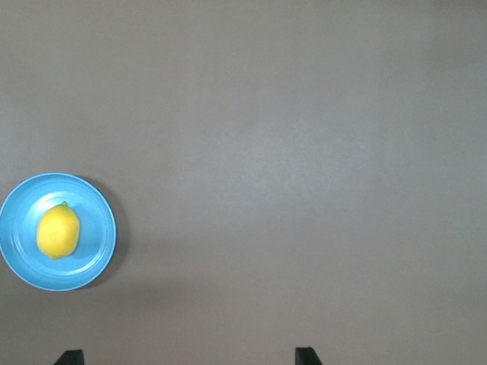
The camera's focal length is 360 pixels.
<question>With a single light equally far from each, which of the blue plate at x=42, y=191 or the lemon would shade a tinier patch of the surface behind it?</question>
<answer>the lemon</answer>
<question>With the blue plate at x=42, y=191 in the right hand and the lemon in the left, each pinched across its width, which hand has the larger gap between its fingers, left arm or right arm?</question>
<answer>right arm</answer>
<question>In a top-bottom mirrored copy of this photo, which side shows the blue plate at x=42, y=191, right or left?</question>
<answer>left</answer>
